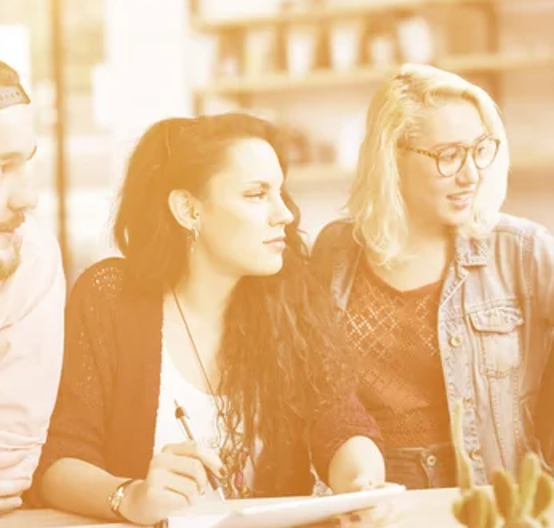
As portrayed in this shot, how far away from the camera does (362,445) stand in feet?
4.80

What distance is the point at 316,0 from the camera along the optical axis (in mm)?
4721

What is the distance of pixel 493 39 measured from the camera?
4.50 m

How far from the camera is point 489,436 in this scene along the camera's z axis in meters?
1.64

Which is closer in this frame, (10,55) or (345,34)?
(10,55)

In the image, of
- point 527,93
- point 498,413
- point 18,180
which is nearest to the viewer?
point 18,180

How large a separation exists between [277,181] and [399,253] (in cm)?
25

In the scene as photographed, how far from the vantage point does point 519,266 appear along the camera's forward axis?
1667 mm

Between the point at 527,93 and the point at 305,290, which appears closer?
the point at 305,290

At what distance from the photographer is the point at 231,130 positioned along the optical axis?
1.48 meters

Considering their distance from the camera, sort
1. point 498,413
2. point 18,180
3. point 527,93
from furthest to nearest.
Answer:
point 527,93
point 498,413
point 18,180

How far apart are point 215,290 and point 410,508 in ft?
1.28

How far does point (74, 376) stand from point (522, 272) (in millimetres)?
687

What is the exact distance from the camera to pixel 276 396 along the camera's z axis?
1.49 meters

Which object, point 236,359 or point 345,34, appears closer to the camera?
point 236,359

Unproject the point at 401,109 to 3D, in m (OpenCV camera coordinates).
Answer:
(0.18, -0.23, 1.61)

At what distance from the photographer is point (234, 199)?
57.6 inches

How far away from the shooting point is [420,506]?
53.7 inches

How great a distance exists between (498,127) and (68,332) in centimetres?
69

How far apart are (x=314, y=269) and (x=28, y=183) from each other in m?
0.44

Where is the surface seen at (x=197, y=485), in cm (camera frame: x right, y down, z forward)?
(-9, 26, 131)

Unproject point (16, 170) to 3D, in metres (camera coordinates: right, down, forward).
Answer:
(-0.32, -0.12, 1.38)

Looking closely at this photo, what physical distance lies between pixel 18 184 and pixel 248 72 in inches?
137
